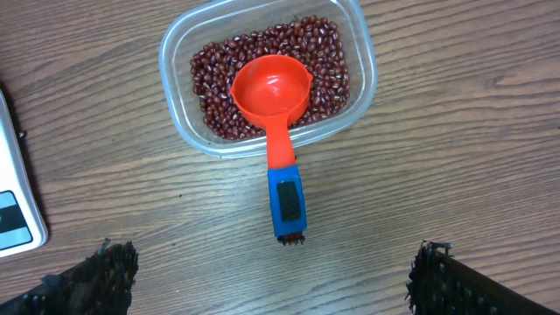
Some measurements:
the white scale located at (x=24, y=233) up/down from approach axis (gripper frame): Down 4.5 inches.
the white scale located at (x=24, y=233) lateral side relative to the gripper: Left.
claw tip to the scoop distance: 7.3 inches.
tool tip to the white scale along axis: 5.8 inches.
